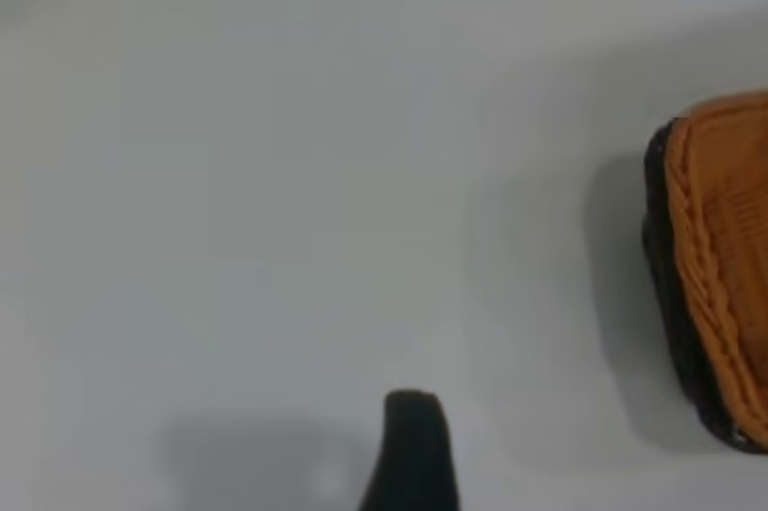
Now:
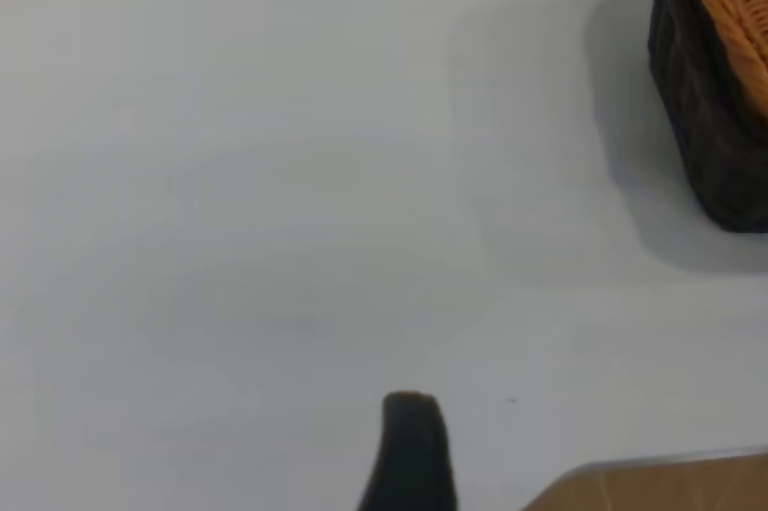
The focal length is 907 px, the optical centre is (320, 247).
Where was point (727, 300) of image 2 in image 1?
[703, 478]
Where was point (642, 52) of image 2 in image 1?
[636, 226]
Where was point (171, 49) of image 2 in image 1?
[203, 245]
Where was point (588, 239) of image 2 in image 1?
[586, 424]
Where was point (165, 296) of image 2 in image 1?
[223, 498]
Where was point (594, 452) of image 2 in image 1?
out of view
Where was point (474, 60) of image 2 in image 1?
[481, 241]
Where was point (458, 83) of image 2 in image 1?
[467, 268]
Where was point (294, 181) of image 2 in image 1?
[326, 379]
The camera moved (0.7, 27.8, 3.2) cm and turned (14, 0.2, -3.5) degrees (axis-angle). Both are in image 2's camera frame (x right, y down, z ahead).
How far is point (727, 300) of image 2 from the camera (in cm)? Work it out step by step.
In image 1: (703, 478)
Lens distortion: small
With the camera's turn undone = (703, 478) rotated by (-14, -0.2, 3.5) degrees = (715, 761)
Disparity in y = 761 - 300 = 461 px
Pixels from centre = 761 - 247 = 514 px
Depth = (focal length * move down - pixels from centre * move ahead) / disparity = (907 * 27.8 - 514 * 3.2) / 461 = (25214.6 - 1644.8) / 461 = 23569.8 / 461 = 51.1 cm
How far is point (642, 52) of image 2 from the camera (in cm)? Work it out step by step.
In image 1: (636, 226)
Lens distortion: small
With the camera's turn undone = (636, 226) rotated by (-14, -0.2, 3.5) degrees = (635, 471)
Disparity in y = 471 - 52 = 419 px
Pixels from centre = 471 - 247 = 224 px
Depth = (focal length * move down - pixels from centre * move ahead) / disparity = (907 * 27.8 - 224 * 3.2) / 419 = (25214.6 - 716.8) / 419 = 24497.8 / 419 = 58.5 cm
